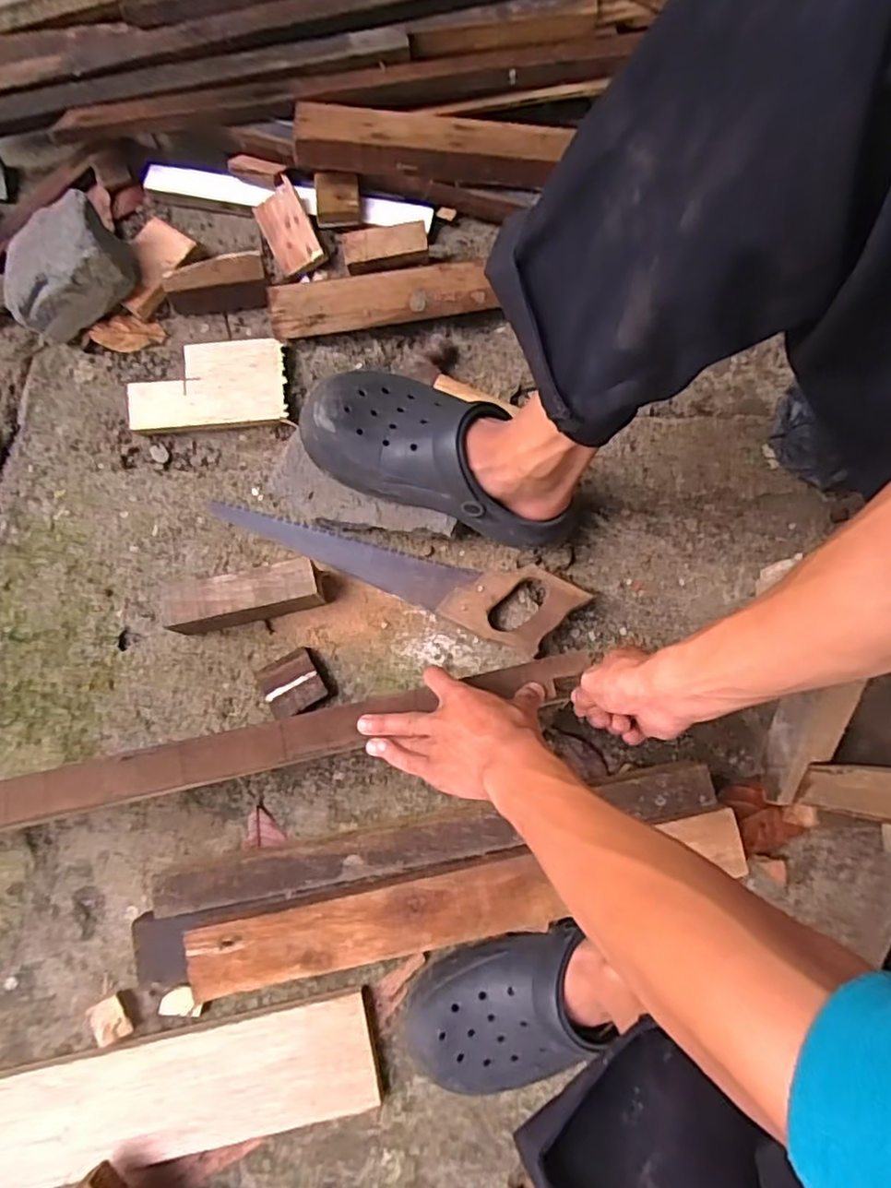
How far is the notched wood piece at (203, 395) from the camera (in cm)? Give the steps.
Endpoints: (126, 393), (286, 380)
Physical size ≈ 18.4 cm
Apparent size = sqrt((286 - 126)^2 + (393 - 380)^2) = 161 px
Focal length ≈ 650 px
Distance from the camera = focal length * physical size / apparent size = 650 * 18.4 / 161 = 74.3 cm
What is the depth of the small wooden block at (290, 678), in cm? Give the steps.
Endpoints: (264, 702), (325, 669)
Physical size ≈ 7.2 cm
Apparent size = sqrt((325 - 264)^2 + (702 - 669)^2) = 69 px
Distance from the camera = focal length * physical size / apparent size = 650 * 7.2 / 69 = 67.8 cm
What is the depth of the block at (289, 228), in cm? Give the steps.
Endpoints: (276, 186), (314, 270)
Physical size ≈ 11.0 cm
Apparent size = sqrt((314 - 276)^2 + (270 - 186)^2) = 92 px
Distance from the camera = focal length * physical size / apparent size = 650 * 11.0 / 92 = 77.7 cm
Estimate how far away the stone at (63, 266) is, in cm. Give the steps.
Endpoints: (13, 318), (117, 236)
Physical size ≈ 15.0 cm
Apparent size = sqrt((117 - 13)^2 + (318 - 236)^2) = 132 px
Distance from the camera = focal length * physical size / apparent size = 650 * 15.0 / 132 = 73.9 cm
